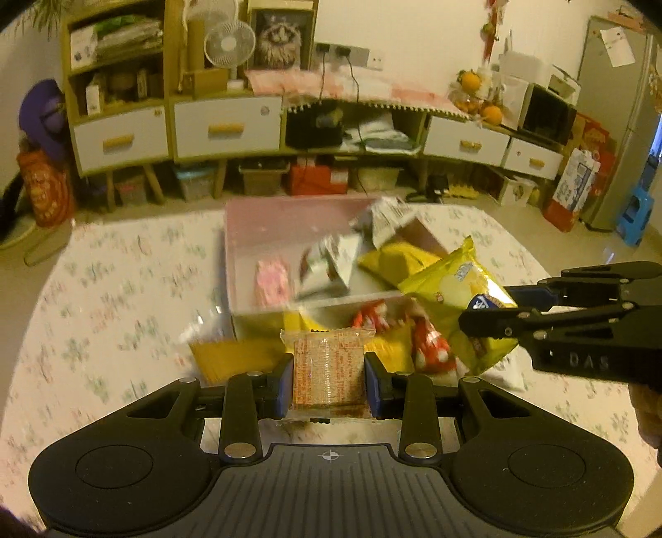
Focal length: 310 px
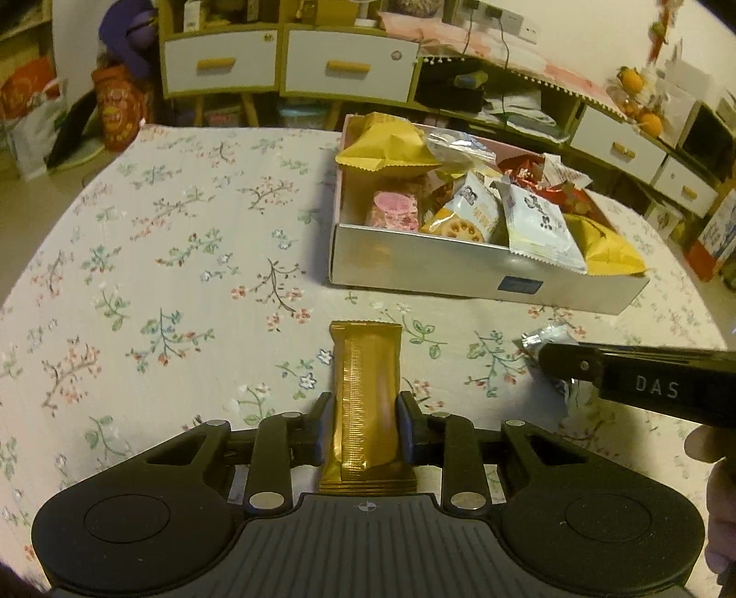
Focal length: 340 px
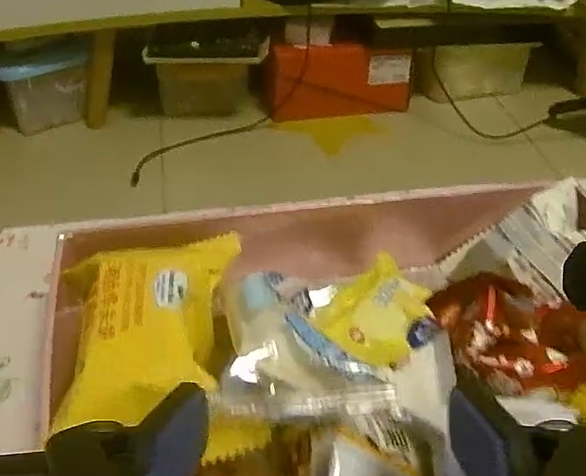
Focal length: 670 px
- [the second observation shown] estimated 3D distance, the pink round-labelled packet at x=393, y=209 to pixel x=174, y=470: 20.6 cm
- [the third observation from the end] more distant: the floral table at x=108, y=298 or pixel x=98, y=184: Pixel x=98, y=184
